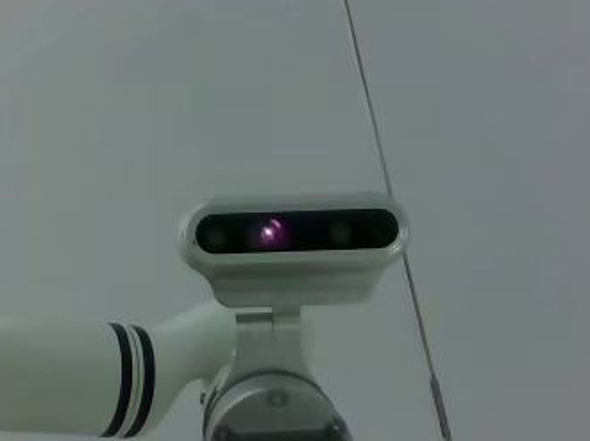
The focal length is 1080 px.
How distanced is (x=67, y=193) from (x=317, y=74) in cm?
19.9

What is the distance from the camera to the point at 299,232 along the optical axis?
1.385 ft

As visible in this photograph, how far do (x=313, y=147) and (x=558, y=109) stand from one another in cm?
17.6

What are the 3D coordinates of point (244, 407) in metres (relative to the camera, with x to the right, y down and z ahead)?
(-0.021, 0.076, 0.435)

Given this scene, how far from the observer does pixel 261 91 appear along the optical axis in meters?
0.784

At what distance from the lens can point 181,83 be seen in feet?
2.563

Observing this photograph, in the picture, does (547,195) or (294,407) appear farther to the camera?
(547,195)

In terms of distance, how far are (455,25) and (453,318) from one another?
8.25 inches

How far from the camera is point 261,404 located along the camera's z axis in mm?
436

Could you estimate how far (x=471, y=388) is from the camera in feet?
2.577

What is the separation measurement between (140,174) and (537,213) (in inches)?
11.26

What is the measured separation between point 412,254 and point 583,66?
17.9 centimetres

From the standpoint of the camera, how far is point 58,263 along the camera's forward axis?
0.769 m

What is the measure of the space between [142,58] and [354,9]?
0.511 feet

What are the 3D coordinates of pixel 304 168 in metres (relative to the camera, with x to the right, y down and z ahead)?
(0.007, -0.037, 0.783)

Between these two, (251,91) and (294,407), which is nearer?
(294,407)

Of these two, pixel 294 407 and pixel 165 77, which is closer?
pixel 294 407

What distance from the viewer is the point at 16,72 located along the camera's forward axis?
0.776 m

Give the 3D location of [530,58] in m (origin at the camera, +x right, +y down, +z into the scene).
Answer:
(0.166, -0.115, 0.796)

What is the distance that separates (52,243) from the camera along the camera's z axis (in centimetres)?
77.0

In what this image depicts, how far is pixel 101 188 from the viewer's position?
774mm
